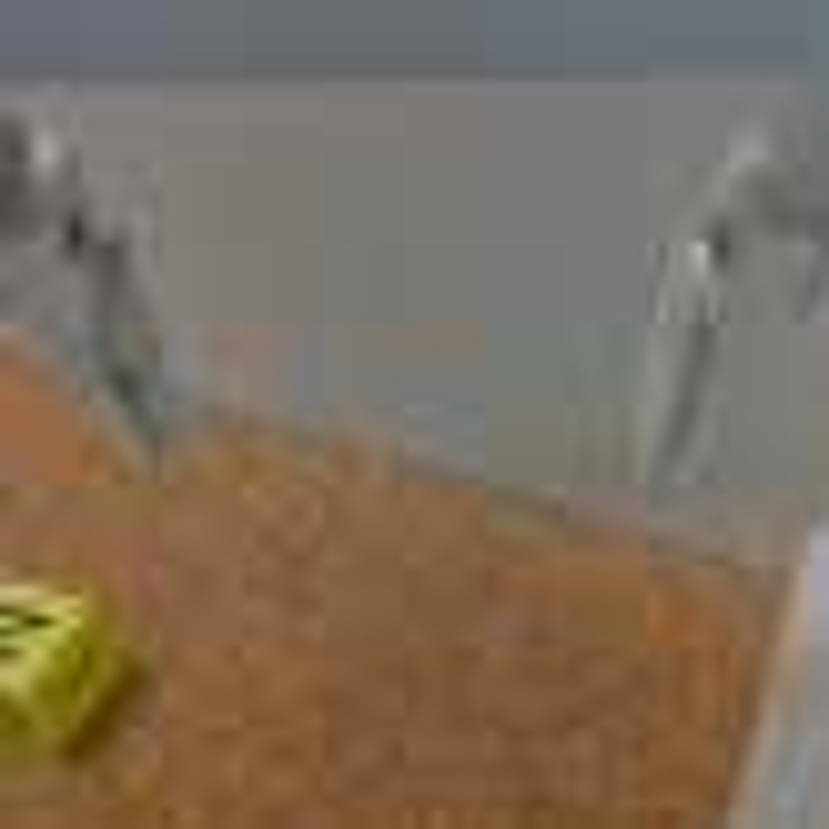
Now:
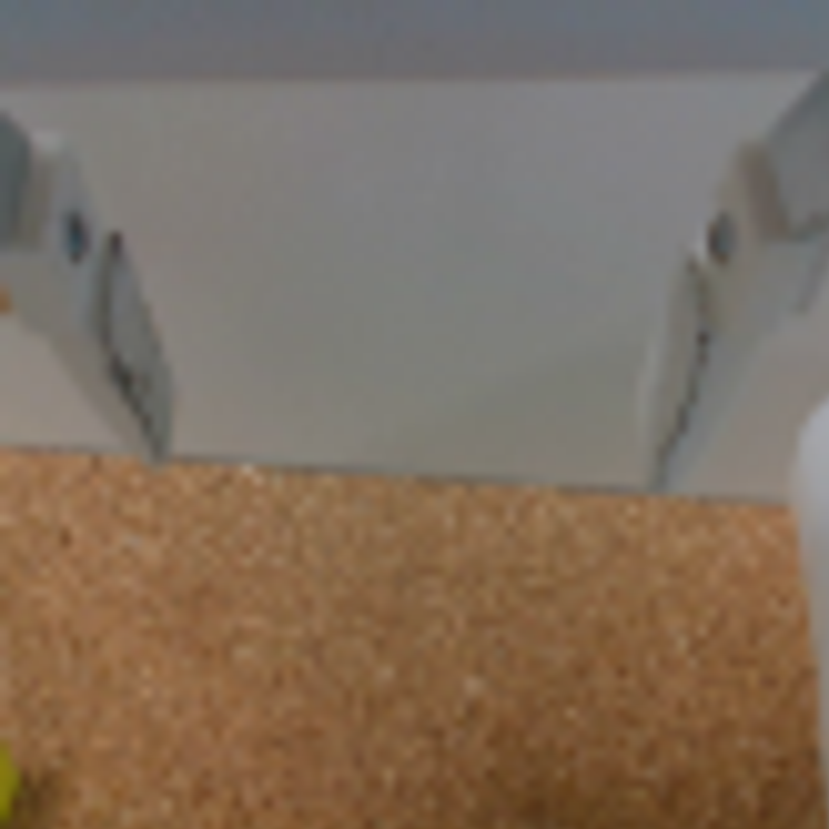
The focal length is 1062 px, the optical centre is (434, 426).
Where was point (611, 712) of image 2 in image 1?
[624, 745]
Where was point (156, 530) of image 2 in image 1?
[281, 492]
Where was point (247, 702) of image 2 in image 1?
[315, 655]
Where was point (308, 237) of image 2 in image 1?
[458, 264]
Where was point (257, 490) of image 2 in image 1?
[374, 477]
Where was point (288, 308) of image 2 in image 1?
[431, 323]
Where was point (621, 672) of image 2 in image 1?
[645, 711]
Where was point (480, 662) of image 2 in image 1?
[520, 671]
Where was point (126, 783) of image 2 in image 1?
[202, 696]
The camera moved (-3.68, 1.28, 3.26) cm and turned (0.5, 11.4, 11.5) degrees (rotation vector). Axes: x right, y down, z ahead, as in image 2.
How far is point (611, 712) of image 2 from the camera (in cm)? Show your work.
In image 1: (624, 745)
Lens distortion: small
Without the rotation = (624, 745) rotated by (-0.5, -11.4, -11.5) degrees = (472, 726)
Parallax in x = 472 − 611 = -139 px
Pixels from centre = 472 − 434 = 38 px
Depth = (focal length × move right − pixels from centre × move ahead) ÷ parallax = (1062 × (-3.68) − 38 × 3.26) ÷ (-139) = (-3908.16 − 123.88) ÷ (-139) = -4032.04 ÷ (-139) = 29.0 cm
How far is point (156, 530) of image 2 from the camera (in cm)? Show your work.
In image 1: (281, 492)
Lens distortion: small
Without the rotation = (281, 492) rotated by (-0.5, -11.4, -11.5) degrees = (76, 557)
Parallax in x = 76 − 156 = -80 px
Pixels from centre = 76 − 434 = -358 px
Depth = (focal length × move right − pixels from centre × move ahead) ÷ parallax = (1062 × (-3.68) − (-358) × 3.26) ÷ (-80) = (-3908.16 − (-1167.08)) ÷ (-80) = -2741.08 ÷ (-80) = 34.3 cm
